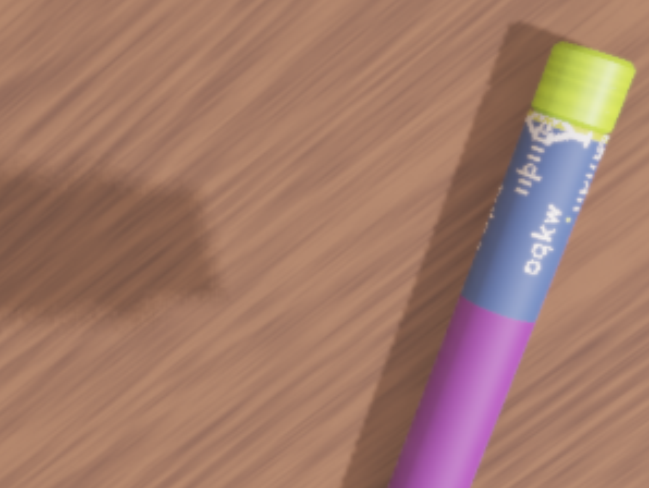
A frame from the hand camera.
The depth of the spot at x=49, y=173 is 210 millimetres.
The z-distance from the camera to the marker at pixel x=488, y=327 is 206 millimetres.
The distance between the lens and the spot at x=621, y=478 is 230 millimetres.
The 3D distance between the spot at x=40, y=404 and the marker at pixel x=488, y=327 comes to 92 millimetres.
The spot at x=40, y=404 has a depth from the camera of 220 millimetres.
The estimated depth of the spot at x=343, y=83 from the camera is 209 millimetres.
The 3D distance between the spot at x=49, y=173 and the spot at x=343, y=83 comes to 60 millimetres.
